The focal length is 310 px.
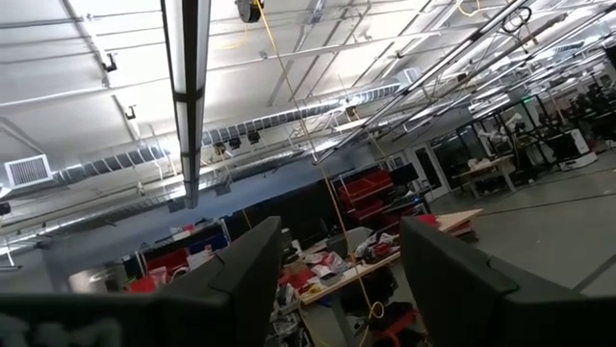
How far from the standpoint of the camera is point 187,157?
3114mm

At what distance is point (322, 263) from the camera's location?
8.606ft

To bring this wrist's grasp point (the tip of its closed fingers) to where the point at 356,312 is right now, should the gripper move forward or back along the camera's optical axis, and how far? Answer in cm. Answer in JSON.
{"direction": "forward", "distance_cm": 232.9}

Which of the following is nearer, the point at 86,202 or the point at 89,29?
the point at 89,29

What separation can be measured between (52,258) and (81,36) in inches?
146.96

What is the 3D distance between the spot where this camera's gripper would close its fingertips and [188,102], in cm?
218.8

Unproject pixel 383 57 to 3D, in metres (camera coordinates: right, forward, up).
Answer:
(1.069, 4.450, 1.690)

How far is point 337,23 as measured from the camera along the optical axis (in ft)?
10.898

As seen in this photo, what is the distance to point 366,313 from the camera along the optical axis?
2367 mm

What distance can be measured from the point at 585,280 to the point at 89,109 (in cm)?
456.5

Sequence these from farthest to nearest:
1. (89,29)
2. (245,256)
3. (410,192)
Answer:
1. (410,192)
2. (89,29)
3. (245,256)

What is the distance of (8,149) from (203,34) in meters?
3.024

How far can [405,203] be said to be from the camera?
181.01 inches

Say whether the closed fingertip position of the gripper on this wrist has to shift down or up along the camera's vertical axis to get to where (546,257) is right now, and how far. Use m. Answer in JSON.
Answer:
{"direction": "down", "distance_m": 0.764}

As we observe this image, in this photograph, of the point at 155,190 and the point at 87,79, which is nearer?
the point at 87,79

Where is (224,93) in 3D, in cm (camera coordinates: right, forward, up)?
(-99.5, 365.6, 96.6)

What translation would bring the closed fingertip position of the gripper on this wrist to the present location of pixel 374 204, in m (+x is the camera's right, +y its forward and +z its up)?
(1.043, 4.875, -0.457)

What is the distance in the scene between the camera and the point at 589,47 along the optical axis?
16.832 ft

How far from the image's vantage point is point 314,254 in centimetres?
278.5

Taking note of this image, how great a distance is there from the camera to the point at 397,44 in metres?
4.254

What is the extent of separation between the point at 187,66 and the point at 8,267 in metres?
4.879

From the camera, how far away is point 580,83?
16.924 feet

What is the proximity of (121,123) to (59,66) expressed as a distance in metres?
1.068

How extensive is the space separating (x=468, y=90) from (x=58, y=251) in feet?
23.233

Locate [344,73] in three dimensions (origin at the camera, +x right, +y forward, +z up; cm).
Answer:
(50.1, 445.3, 145.2)

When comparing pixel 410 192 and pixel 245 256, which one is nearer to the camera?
pixel 245 256

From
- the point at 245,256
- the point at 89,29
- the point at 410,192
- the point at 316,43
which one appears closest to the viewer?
the point at 245,256
